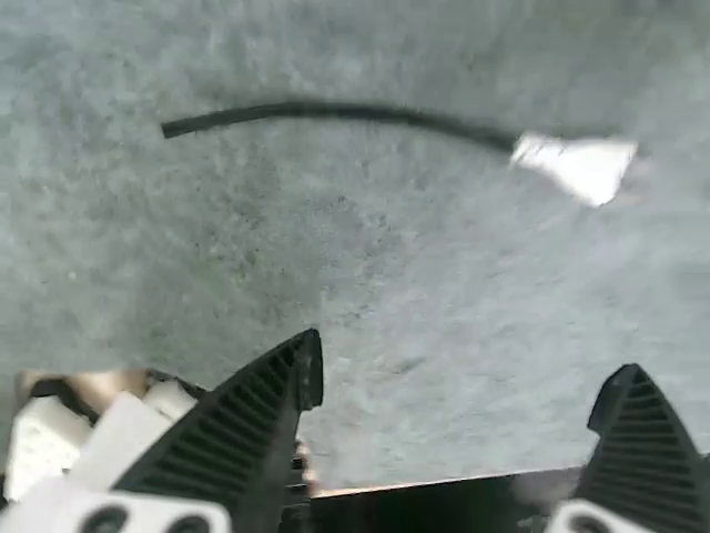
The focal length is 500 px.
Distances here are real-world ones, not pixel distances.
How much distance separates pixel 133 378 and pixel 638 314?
8.79 inches

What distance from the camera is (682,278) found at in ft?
0.71

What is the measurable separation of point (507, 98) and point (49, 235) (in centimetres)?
18.5

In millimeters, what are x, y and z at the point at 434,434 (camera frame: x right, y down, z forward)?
(33, 80, 238)

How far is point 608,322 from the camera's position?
222 millimetres

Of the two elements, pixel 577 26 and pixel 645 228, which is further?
pixel 645 228

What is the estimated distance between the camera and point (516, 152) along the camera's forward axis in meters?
0.20

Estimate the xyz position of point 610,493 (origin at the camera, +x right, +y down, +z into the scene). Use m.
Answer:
(0.040, 0.037, 0.081)

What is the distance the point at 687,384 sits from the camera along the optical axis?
0.23 metres

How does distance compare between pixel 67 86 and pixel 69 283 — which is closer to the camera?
pixel 67 86

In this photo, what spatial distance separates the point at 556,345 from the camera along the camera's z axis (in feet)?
0.73

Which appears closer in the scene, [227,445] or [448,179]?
[227,445]

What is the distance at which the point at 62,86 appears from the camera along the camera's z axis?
179mm

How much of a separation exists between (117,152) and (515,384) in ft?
0.63

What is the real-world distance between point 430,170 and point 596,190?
68mm

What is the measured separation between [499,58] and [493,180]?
45mm

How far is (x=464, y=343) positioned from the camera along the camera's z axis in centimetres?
22.1

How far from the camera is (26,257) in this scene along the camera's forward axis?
0.655 ft

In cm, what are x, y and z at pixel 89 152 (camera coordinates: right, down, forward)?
(-10.2, -4.3, 18.7)

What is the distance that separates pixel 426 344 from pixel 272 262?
0.251 feet

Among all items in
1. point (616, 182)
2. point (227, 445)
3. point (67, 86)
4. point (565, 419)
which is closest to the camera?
point (227, 445)

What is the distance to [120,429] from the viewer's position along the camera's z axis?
20.3 cm

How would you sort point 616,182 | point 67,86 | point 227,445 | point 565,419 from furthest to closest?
1. point 565,419
2. point 616,182
3. point 67,86
4. point 227,445
